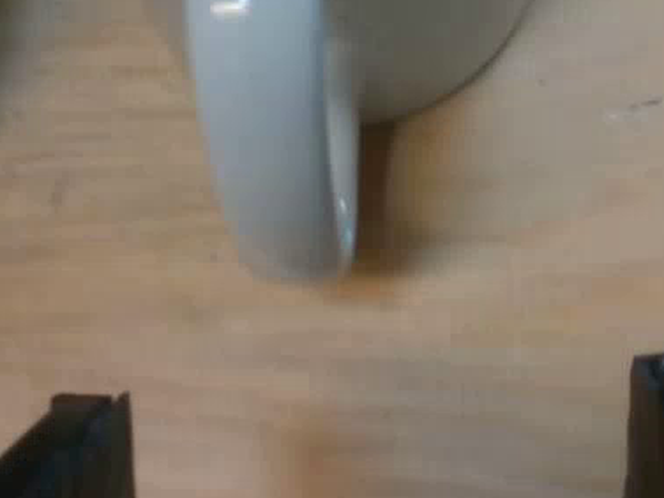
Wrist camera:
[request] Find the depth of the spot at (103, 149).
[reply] 0.217 m
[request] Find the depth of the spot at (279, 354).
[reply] 0.198 m
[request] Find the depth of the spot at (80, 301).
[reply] 0.205 m
